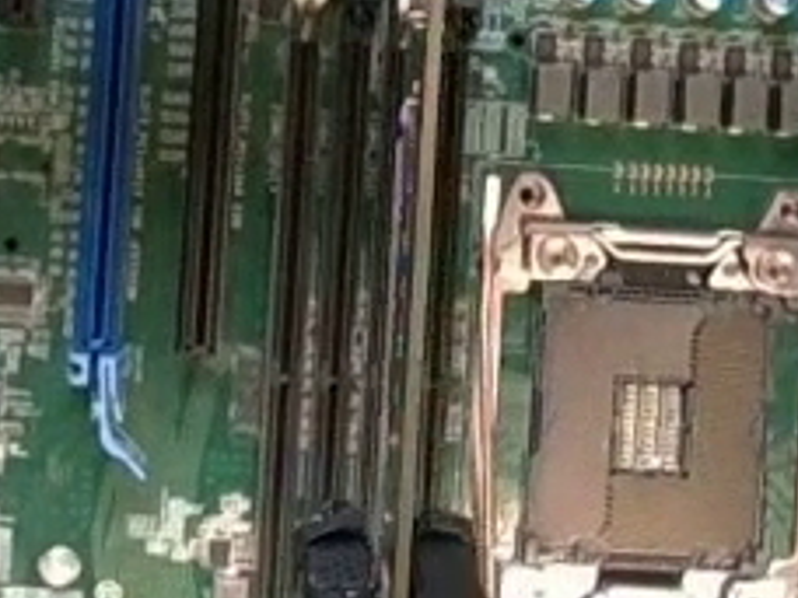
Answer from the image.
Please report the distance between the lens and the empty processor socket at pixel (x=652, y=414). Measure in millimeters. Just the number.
288
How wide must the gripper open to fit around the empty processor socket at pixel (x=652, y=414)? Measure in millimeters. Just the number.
49
